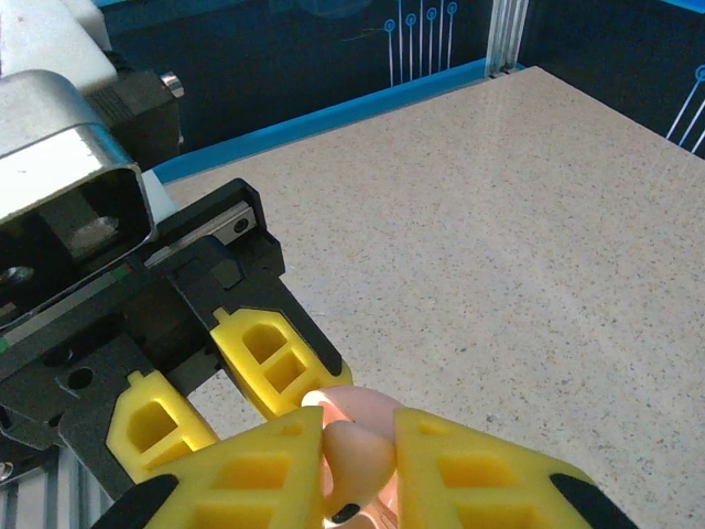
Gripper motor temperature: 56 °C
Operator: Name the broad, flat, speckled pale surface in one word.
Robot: Tabletop
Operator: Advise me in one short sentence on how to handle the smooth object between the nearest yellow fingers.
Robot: Keep a gentle, steady grip on it so that it doesn't slip out.
Operator: Do you think the blue strip at (332, 110) or the spot at (566, 324) is closer to the camera?
Robot: the spot at (566, 324)
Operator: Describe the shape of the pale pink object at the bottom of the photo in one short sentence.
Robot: It is rounded, with smooth curved surfaces.
Operator: Which would the camera see as farther away: the spot at (313, 176) or the spot at (215, 272)?
Robot: the spot at (313, 176)
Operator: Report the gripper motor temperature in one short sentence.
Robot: The gripper motor temperature is 56 °C.
Operator: What's the camera depth reading for the spot at (397, 321)? Round it.
Robot: about 41 centimetres
